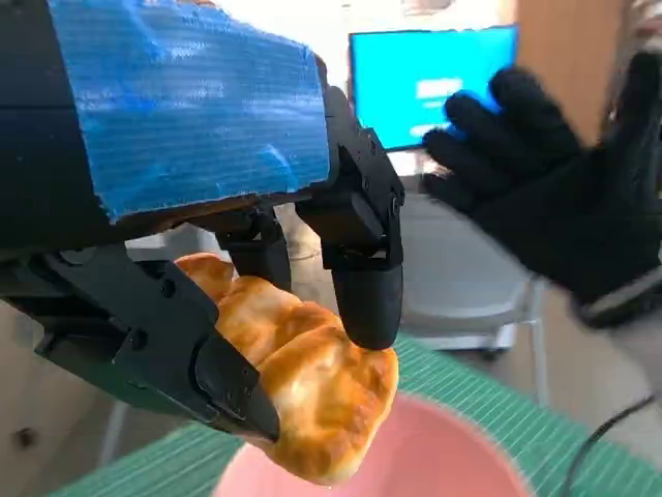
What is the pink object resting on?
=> It is resting on a green striped surface.
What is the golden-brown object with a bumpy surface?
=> A piece of bread
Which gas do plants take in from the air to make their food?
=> Carbon dioxide
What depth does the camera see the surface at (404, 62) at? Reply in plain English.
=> Looks like 116.9cm.
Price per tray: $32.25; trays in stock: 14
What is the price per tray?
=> $32.25
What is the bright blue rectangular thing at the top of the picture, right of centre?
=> It is a screen that is switched on.
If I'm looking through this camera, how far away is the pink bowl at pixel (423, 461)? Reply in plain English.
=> Somewhere near 31.3cm.
